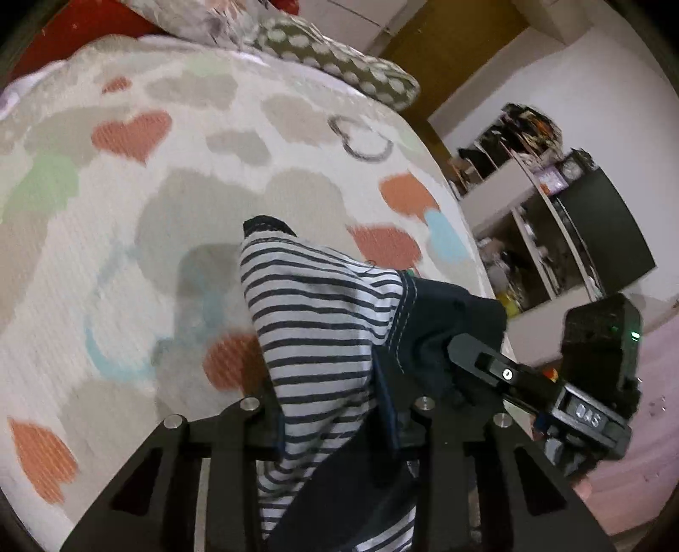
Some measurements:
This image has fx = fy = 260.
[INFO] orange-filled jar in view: no
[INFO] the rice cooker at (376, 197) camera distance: not visible
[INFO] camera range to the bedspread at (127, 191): 0.146 m
